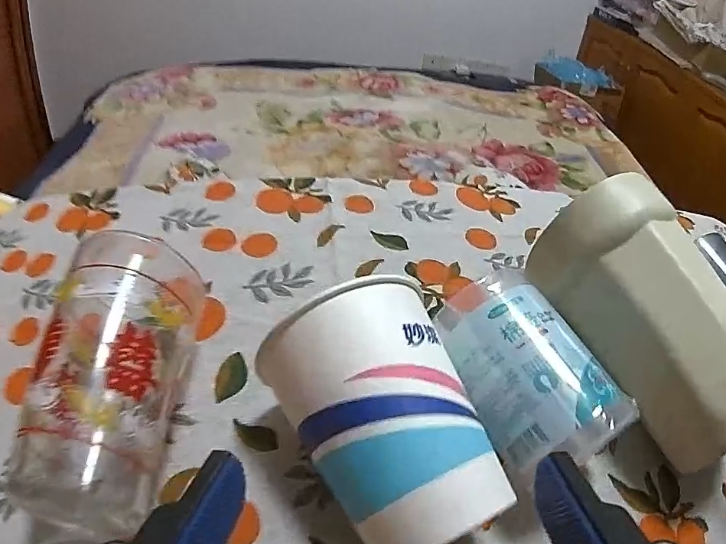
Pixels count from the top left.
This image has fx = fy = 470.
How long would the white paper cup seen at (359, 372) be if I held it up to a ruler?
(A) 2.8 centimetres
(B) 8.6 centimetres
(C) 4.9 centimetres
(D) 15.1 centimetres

B

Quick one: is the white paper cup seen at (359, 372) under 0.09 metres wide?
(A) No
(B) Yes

B

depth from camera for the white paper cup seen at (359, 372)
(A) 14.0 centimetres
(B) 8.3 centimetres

A

